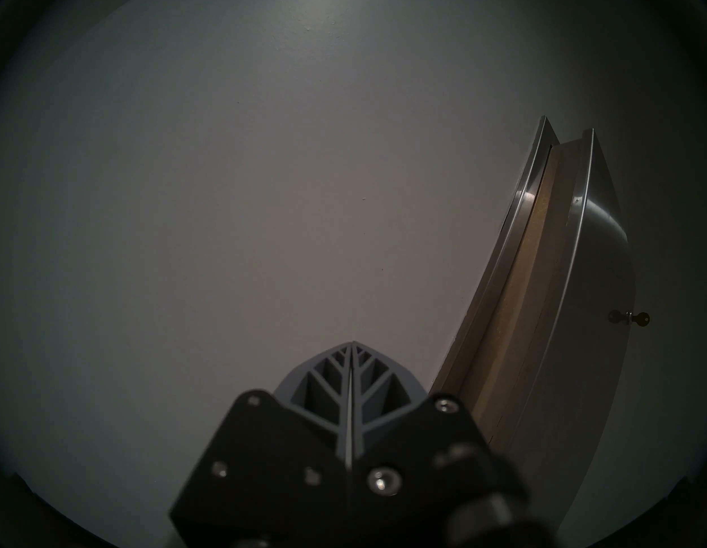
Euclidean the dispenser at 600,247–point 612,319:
0.10 meters
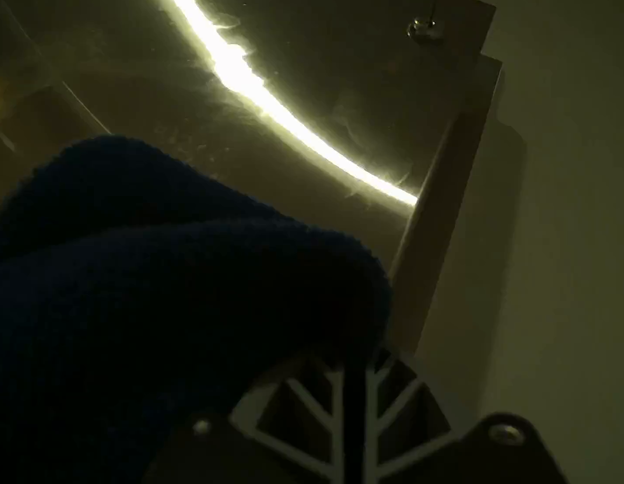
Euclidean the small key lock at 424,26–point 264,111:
0.12 meters
